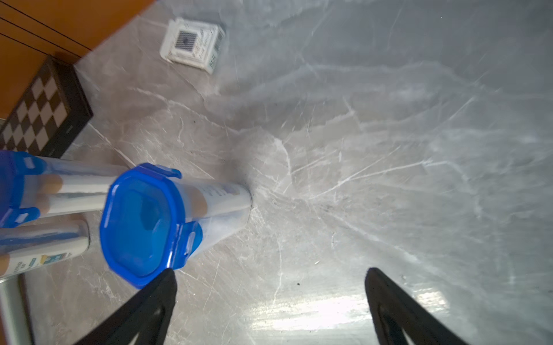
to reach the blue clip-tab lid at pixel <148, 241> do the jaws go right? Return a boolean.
false
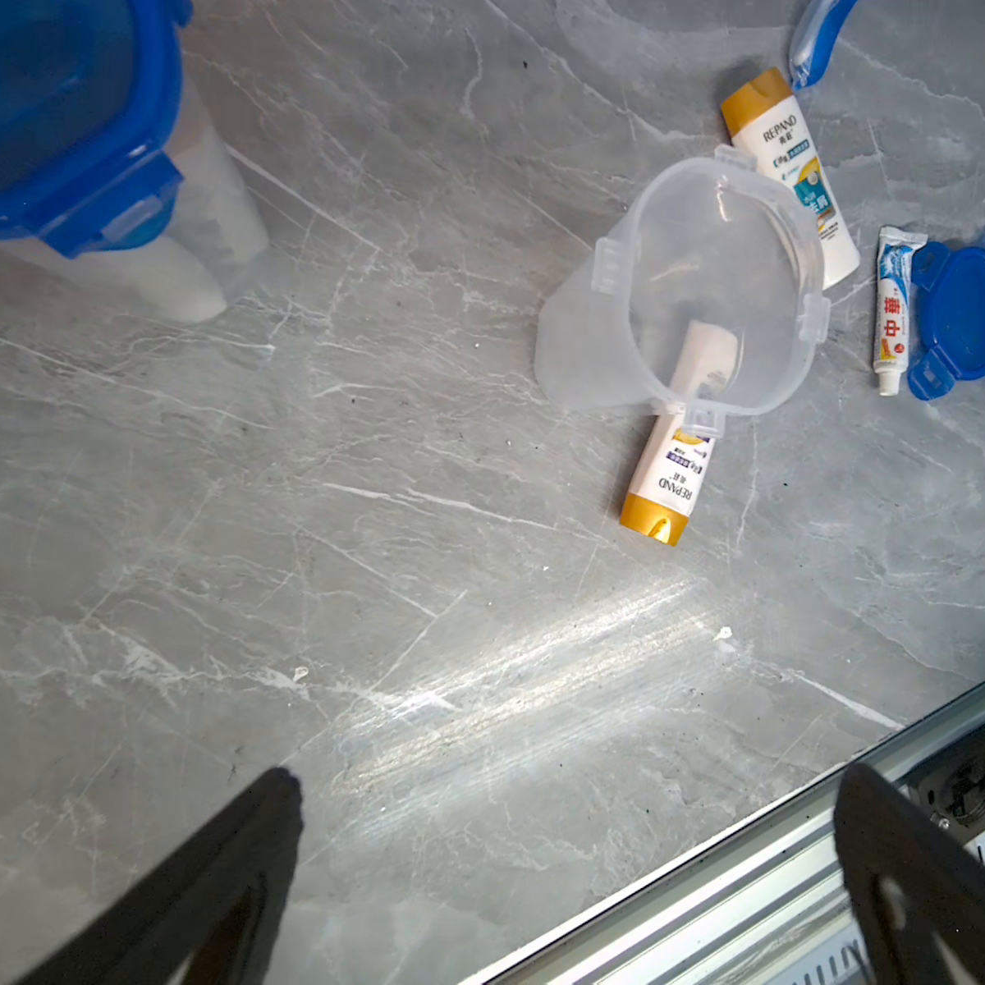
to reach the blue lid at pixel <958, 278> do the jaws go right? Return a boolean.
true
